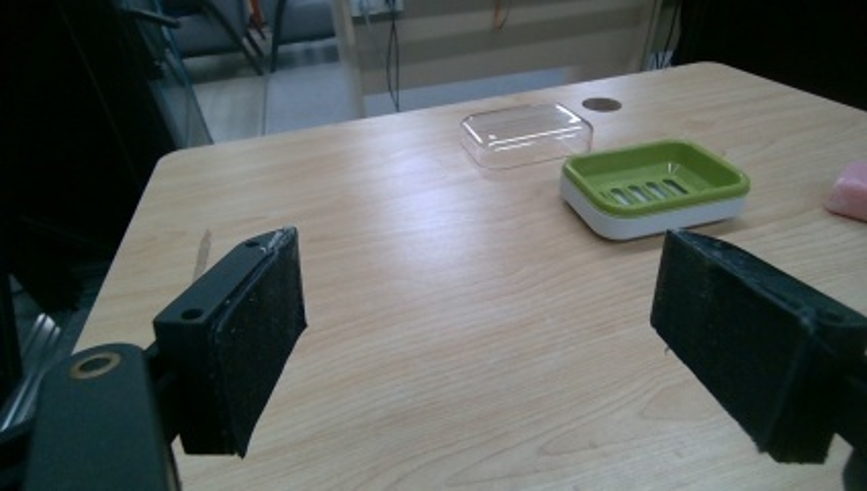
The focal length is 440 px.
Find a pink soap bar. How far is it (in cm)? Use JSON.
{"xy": [847, 199], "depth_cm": 34.5}
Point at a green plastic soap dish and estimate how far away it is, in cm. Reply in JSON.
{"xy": [643, 189], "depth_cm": 38.7}
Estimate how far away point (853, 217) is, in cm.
35.2
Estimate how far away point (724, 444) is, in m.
0.22
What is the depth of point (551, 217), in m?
0.39
